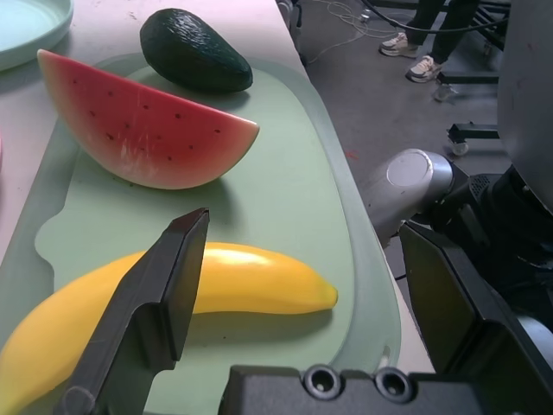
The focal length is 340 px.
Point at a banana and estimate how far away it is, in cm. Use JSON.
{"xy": [243, 278], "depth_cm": 17.6}
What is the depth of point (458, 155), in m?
1.52
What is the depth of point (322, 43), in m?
2.02
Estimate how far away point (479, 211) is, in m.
0.39
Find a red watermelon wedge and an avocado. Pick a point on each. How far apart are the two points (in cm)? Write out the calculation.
Red watermelon wedge: pixel (156, 138), depth ≈ 20.7 cm
Avocado: pixel (183, 49), depth ≈ 27.1 cm
Gap across the image ≈ 8.5 cm
Depth gap = 27.1 − 20.7 = 6.4 cm
Distance = √(gap across the image² + depth gap²) = √(8.5² + 6.4²) = 10.6 cm
